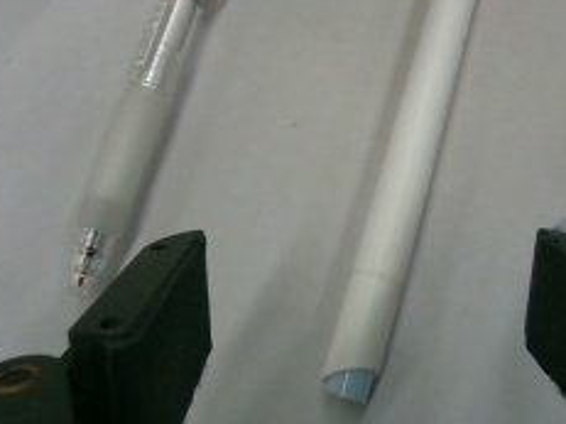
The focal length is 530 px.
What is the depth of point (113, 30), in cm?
15.3
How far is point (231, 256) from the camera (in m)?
0.14
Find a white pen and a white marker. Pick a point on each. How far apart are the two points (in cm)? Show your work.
White pen: at (135, 131), depth ≈ 13.8 cm
White marker: at (373, 285), depth ≈ 12.7 cm
Difference across the image ≈ 7.2 cm
Depth difference = 13.8 − 12.7 = 1.1 cm
Straight-line distance = √(difference across the image² + depth difference²) = √(7.2² + 1.1²) = 7.3 cm
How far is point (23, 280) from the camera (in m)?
0.13
